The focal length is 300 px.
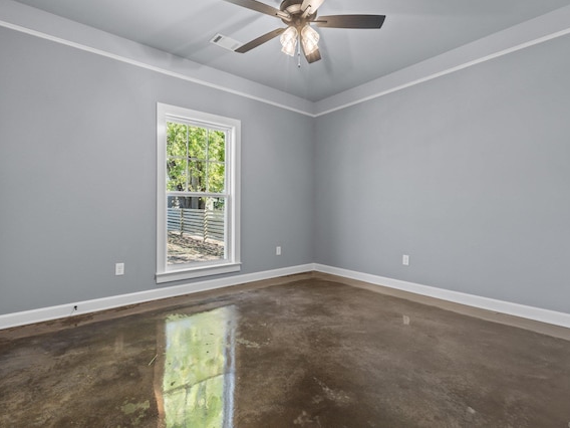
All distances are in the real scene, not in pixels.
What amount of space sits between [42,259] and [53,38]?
209 cm

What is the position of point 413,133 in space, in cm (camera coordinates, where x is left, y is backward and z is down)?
(-166, -387, -104)

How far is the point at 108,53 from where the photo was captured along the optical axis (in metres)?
3.08

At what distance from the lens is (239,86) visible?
13.6ft

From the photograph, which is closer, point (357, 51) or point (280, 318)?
point (280, 318)

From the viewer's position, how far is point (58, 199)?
2796 millimetres

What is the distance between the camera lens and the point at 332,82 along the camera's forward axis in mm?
4313

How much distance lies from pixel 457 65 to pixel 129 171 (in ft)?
12.8

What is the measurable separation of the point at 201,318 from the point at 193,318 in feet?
0.25

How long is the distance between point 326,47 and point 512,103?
2016mm

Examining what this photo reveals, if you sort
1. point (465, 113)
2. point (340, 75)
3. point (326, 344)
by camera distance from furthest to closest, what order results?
point (340, 75)
point (465, 113)
point (326, 344)

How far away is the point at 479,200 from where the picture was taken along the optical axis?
330 centimetres

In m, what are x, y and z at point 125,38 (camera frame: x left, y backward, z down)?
(1.72, -3.17, -1.90)

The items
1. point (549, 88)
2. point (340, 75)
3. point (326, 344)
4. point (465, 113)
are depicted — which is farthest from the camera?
point (340, 75)

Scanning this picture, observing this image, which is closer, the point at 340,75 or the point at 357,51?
the point at 357,51

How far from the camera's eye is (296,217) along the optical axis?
192 inches

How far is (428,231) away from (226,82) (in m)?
3.28

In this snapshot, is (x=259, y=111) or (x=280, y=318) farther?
(x=259, y=111)

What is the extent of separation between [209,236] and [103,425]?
2.72 metres

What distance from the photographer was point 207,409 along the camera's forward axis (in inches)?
61.3

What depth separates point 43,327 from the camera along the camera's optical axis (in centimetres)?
259

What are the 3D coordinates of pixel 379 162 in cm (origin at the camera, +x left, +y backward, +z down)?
(-134, -424, -73)

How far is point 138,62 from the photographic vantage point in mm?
3276
